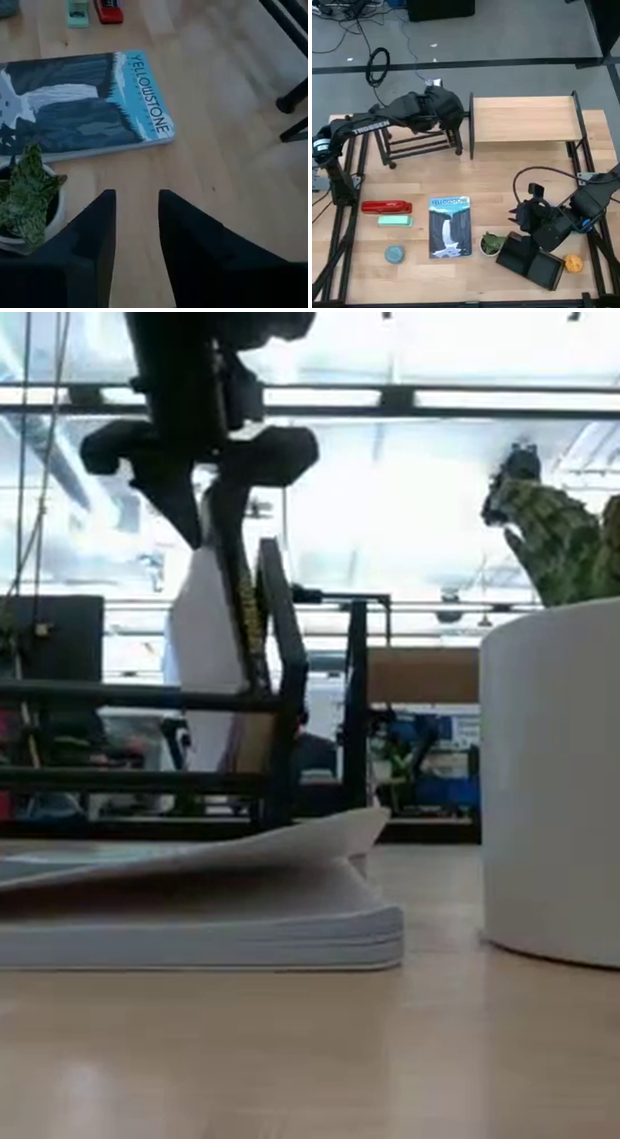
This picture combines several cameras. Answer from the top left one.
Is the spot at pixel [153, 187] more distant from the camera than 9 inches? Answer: Yes.
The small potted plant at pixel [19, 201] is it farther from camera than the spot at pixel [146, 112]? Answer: No.
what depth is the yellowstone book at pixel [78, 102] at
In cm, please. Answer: 35.6
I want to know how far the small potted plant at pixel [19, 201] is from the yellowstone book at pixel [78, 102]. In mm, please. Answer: 183
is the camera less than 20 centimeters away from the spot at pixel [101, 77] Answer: No.
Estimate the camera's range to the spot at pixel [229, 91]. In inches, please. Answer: 16.9
